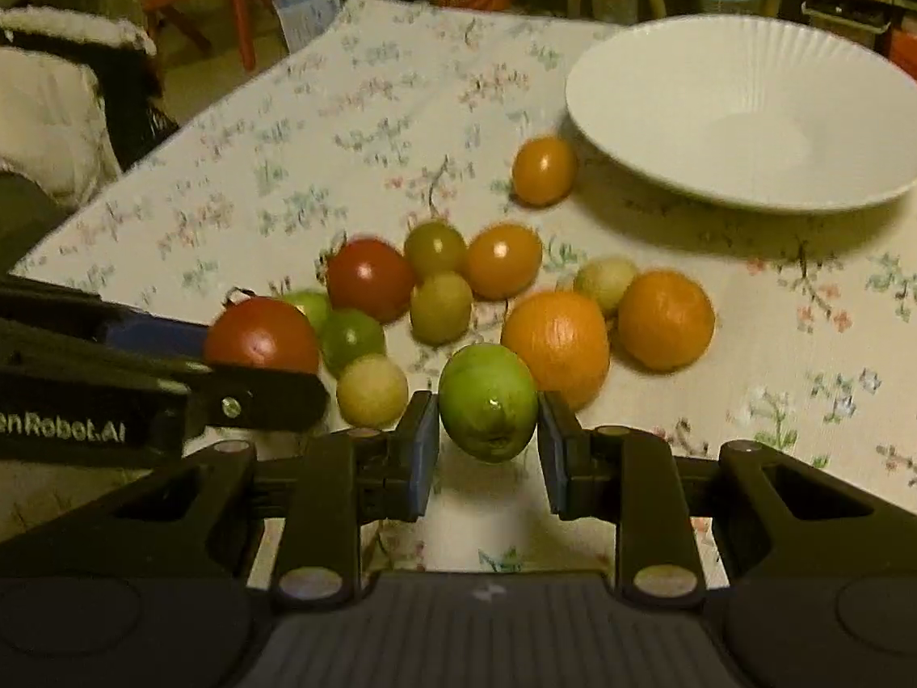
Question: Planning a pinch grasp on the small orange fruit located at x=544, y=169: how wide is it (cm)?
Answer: around 3.4cm

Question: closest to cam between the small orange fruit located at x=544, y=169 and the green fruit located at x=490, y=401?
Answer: the green fruit

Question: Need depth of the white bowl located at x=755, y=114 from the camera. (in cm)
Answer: around 33.2cm

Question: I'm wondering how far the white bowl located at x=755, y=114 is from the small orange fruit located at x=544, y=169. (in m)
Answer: around 0.146m

